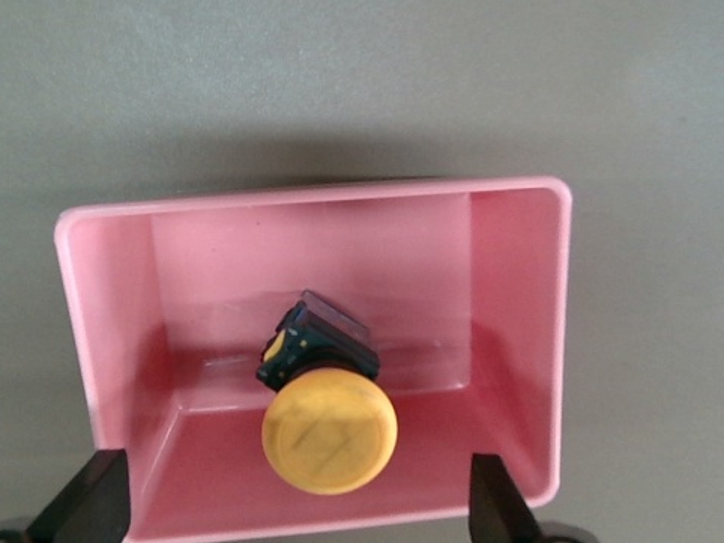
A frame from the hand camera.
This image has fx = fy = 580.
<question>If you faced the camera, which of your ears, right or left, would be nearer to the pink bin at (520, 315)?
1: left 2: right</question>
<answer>1</answer>
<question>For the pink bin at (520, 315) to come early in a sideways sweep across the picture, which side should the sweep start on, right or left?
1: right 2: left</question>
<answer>1</answer>
